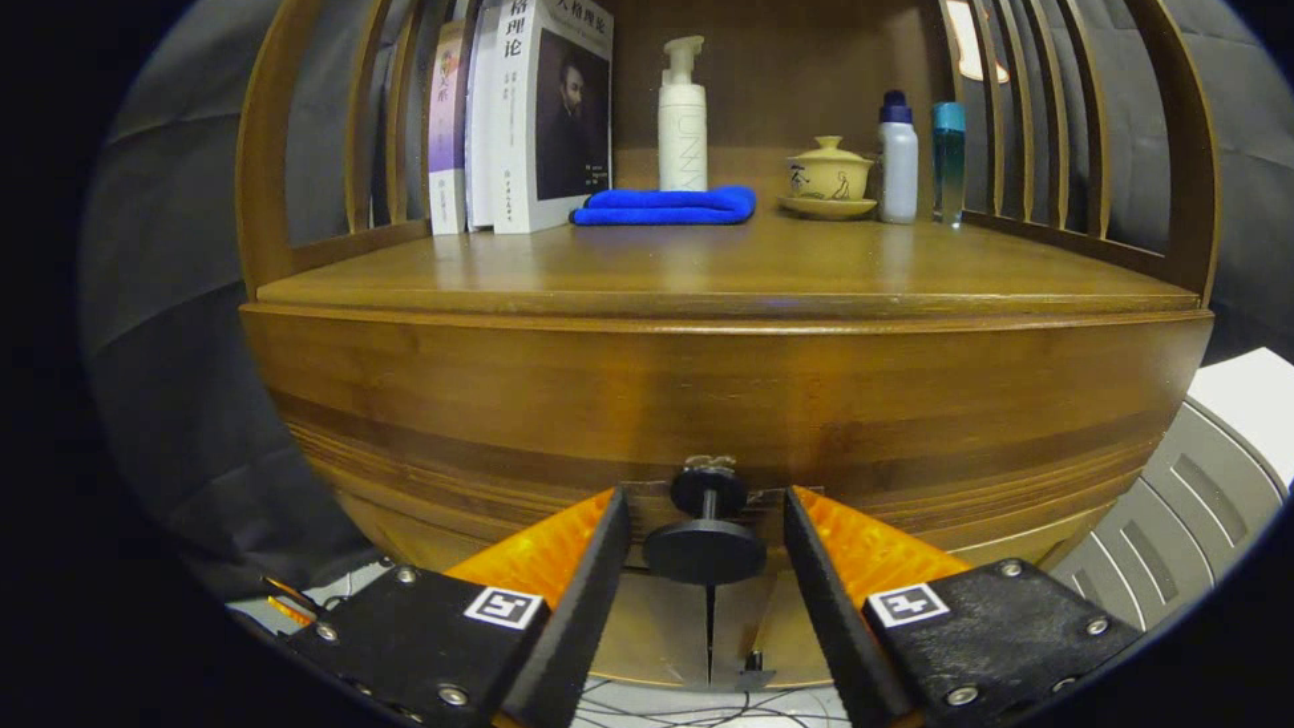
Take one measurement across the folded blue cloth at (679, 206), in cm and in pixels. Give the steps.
Real span ≈ 14.3 cm
Edge pixels: (575, 209), (754, 205)
Apparent span = sqrt((754 - 575)^2 + (209 - 205)^2) = 179 px
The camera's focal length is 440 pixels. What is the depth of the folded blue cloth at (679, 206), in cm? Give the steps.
Distance from the camera = focal length * real span / apparent span = 440 * 14.3 / 179 = 35.2 cm
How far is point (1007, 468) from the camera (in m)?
0.130
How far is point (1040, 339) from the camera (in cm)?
11.6
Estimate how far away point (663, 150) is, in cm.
36.1
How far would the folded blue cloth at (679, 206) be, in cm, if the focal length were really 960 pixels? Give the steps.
Distance from the camera = focal length * real span / apparent span = 960 * 14.3 / 179 = 76.7 cm
